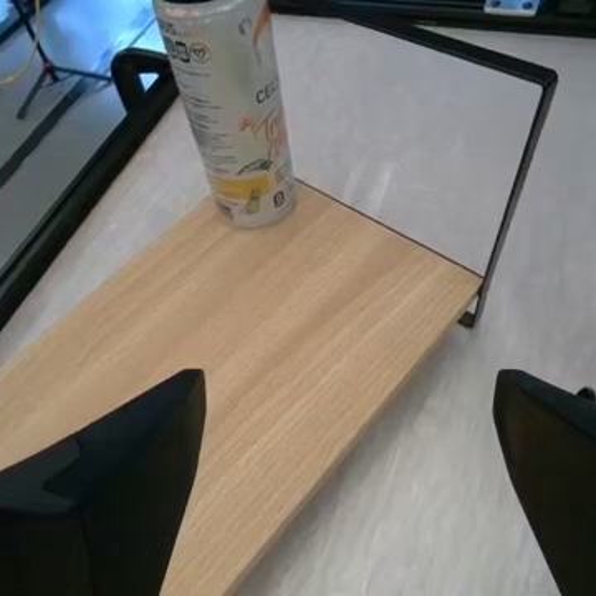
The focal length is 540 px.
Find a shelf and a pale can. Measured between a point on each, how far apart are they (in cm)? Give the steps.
Shelf: at (244, 365), depth: about 30.9 cm
Pale can: at (229, 108), depth: about 29.4 cm
Difference in the image plane: about 14.3 cm
Depth difference = 30.9 - 29.4 = 1.5 cm
Straight-line distance = sqrt(difference in the image plane^2 + depth difference^2) = sqrt(14.3^2 + 1.5^2) = 14.4 cm
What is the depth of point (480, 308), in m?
0.344
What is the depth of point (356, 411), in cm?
28.4
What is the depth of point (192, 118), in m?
0.307
